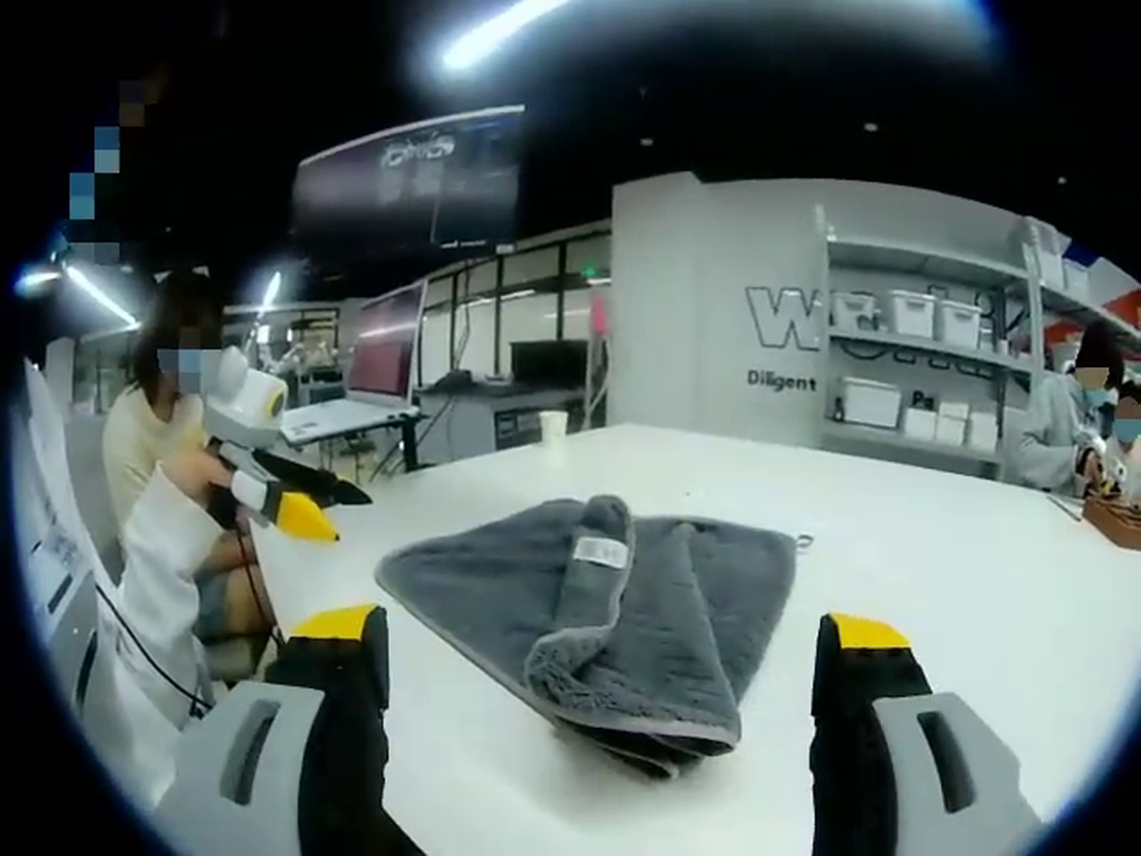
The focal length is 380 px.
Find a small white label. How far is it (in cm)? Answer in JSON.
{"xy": [603, 551], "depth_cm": 36.7}
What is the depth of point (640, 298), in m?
2.778
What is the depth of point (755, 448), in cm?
99.6
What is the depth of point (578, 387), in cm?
300.0
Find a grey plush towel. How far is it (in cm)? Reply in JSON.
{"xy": [628, 625], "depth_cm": 26.1}
